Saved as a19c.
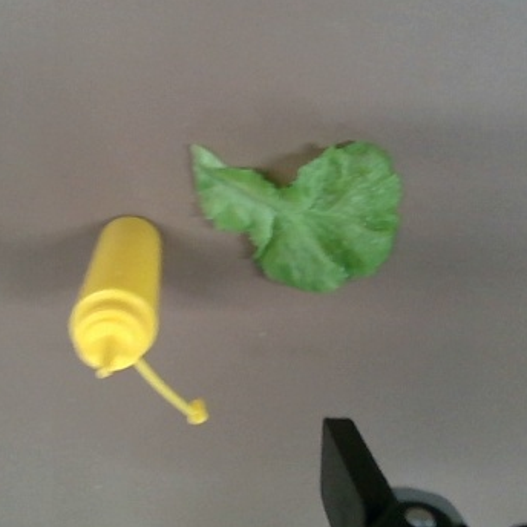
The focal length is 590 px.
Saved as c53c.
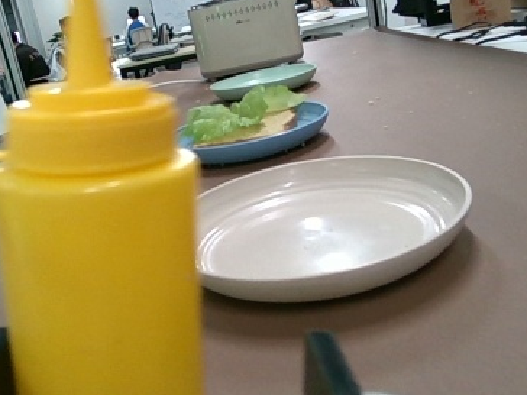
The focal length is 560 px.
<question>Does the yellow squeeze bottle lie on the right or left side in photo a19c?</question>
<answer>left</answer>
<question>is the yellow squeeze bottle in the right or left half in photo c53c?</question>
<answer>left</answer>
